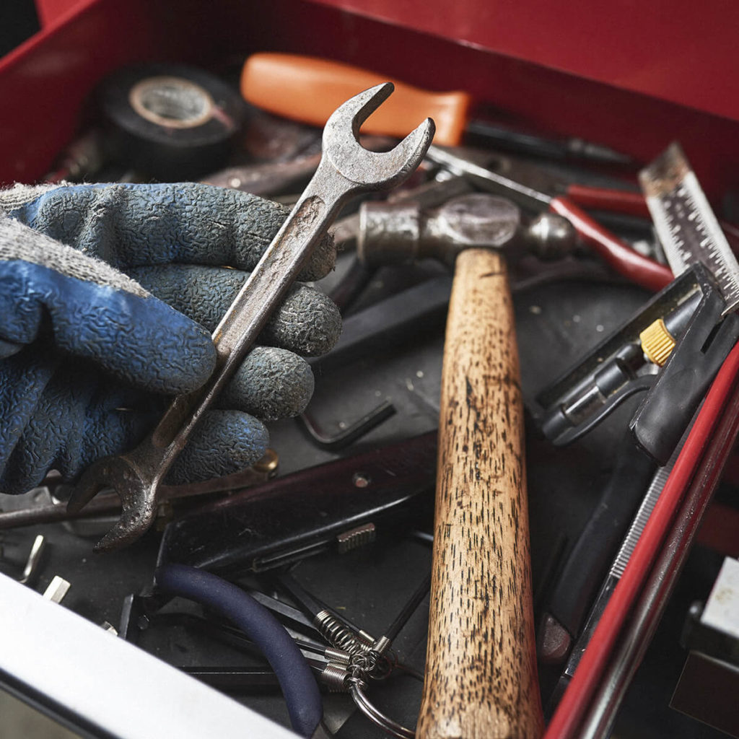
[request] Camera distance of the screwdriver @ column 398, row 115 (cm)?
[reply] 54.7 centimetres
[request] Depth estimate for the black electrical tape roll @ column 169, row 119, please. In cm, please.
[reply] 54.7 centimetres
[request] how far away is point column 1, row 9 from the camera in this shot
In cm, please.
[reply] 60.9 centimetres
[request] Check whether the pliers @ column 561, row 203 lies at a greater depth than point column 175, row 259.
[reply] yes
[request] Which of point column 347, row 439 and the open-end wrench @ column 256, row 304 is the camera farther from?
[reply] point column 347, row 439
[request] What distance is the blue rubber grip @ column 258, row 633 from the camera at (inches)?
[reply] 14.7 inches
